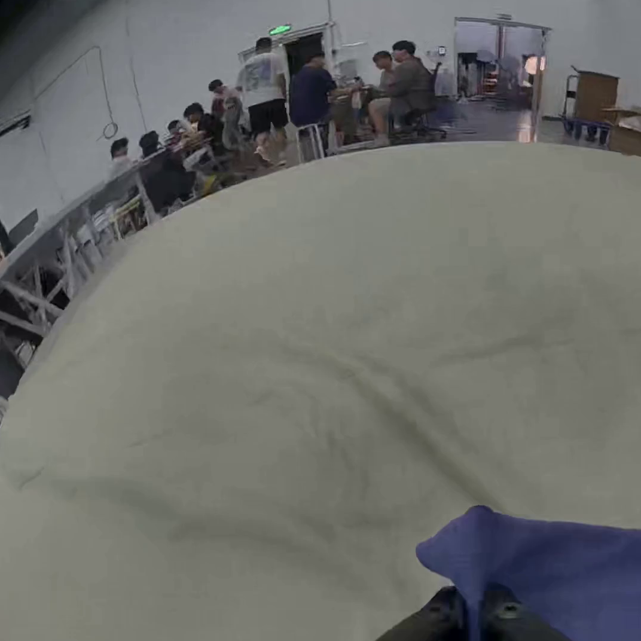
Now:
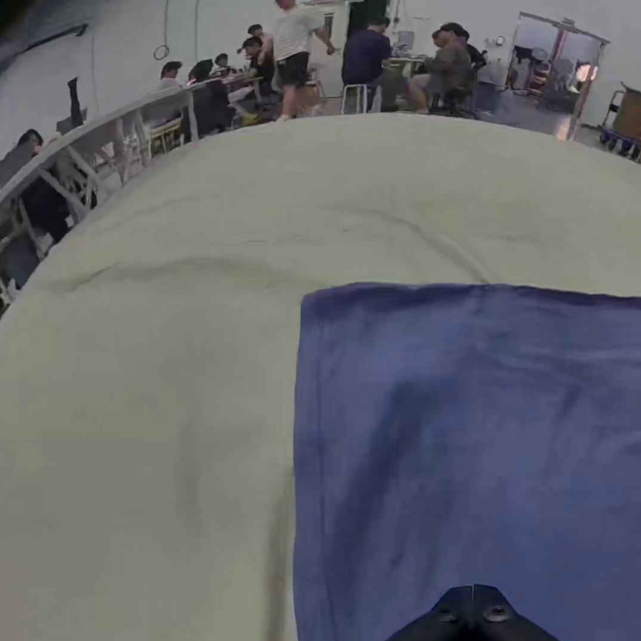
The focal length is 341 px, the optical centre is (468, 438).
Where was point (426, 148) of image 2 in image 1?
[358, 207]
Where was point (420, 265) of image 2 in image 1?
[339, 470]
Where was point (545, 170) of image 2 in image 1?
[509, 199]
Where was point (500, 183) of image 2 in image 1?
[451, 244]
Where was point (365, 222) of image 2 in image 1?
[268, 385]
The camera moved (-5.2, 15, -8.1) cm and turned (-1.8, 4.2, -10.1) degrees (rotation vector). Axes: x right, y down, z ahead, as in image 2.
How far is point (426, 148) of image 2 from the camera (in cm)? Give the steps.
In image 1: (358, 207)
Lens distortion: too large to triangulate
Depth ≈ 48.1 cm
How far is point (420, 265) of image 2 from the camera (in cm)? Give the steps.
In image 1: (339, 470)
Lens distortion: too large to triangulate
Depth ≈ 27.2 cm
